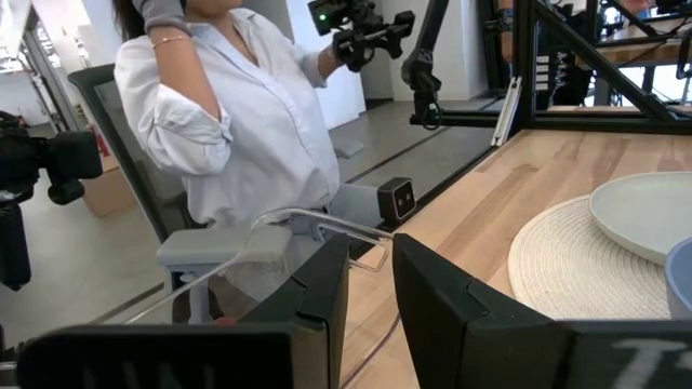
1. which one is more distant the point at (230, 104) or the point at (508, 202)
the point at (230, 104)
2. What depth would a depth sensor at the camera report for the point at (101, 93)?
638 mm
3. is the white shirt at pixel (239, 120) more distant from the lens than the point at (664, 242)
yes
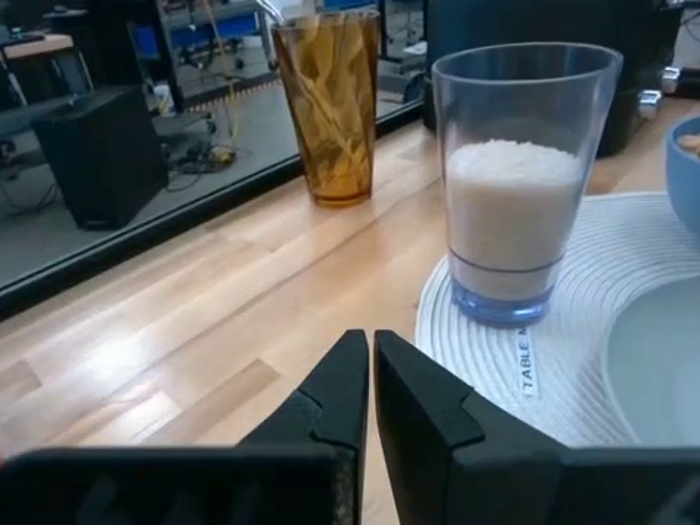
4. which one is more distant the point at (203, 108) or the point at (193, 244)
the point at (203, 108)
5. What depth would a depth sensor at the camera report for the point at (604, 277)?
323 mm
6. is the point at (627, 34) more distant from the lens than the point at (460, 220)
yes
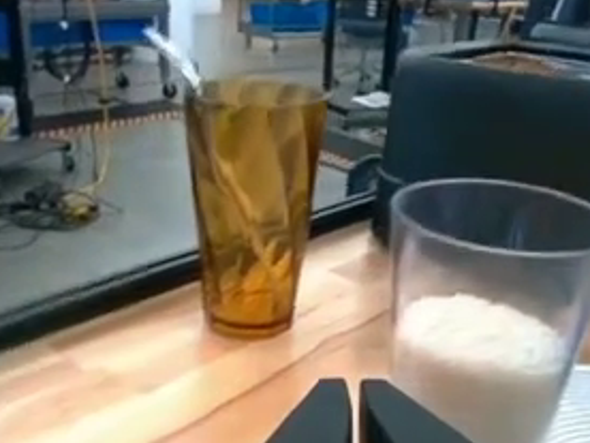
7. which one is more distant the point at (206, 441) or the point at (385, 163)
the point at (385, 163)
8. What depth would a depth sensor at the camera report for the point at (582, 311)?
252 mm
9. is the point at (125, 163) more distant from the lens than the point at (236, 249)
yes
